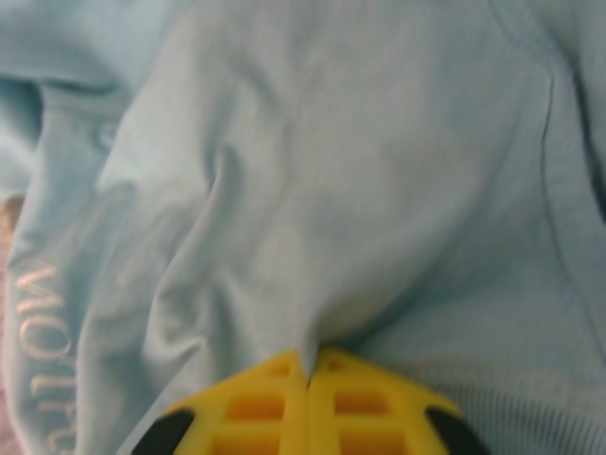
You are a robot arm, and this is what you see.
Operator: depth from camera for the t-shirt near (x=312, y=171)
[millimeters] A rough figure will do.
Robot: 104
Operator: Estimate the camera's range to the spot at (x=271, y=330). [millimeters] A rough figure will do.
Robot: 98
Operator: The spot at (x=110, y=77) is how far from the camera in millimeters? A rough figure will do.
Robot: 141
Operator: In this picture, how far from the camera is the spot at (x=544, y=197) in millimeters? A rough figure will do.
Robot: 88
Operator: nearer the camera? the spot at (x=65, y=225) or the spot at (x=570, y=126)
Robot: spot at (x=570, y=126)
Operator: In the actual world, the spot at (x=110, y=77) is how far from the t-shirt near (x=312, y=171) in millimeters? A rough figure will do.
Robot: 95
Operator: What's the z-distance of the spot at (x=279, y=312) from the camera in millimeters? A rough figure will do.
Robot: 97
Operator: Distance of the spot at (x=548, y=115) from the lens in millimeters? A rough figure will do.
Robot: 88
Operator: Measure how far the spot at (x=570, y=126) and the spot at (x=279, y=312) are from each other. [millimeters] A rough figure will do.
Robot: 84
